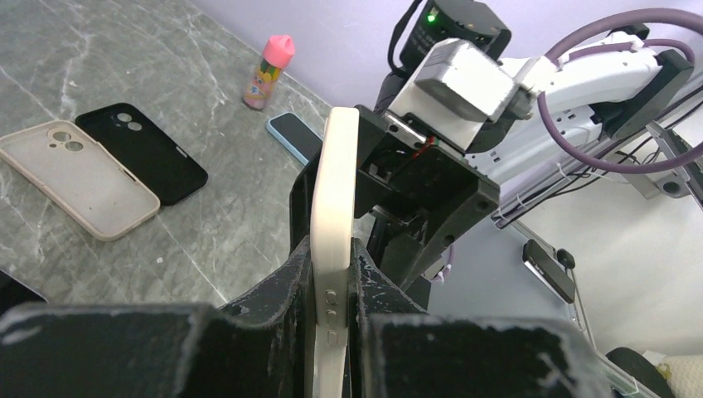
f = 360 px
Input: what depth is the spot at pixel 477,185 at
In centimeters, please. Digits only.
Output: 22.9
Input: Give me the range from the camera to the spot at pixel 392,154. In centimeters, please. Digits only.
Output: 24.0
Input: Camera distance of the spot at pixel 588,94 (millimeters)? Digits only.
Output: 368
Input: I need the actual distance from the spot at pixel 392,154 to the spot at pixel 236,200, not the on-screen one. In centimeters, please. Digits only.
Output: 30.4
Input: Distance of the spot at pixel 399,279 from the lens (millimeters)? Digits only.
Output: 247
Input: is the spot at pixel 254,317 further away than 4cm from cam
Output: Yes.
